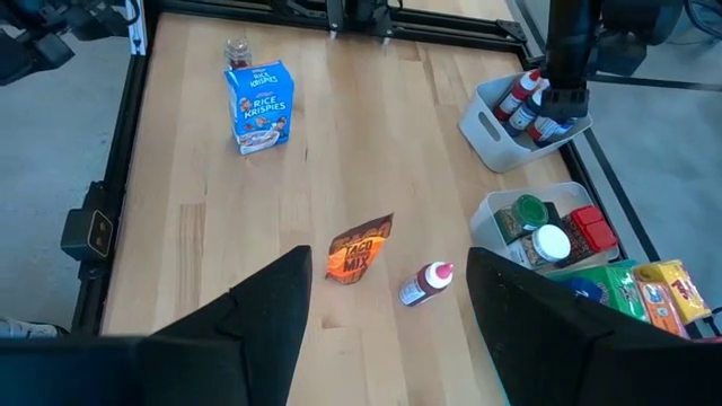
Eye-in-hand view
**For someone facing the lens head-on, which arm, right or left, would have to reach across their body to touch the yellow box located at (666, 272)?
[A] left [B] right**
B

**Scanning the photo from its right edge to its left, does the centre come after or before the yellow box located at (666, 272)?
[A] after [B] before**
A

